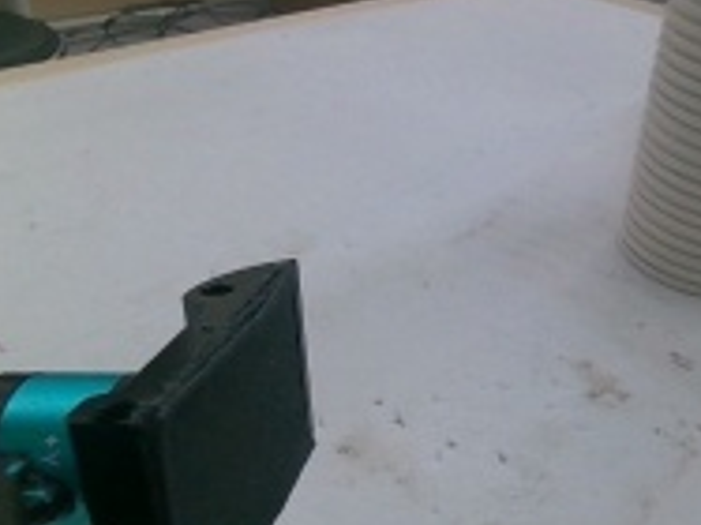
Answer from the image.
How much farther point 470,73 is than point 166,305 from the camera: 8 in.
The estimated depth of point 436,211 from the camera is 13 in.
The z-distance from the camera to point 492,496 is 8 in.
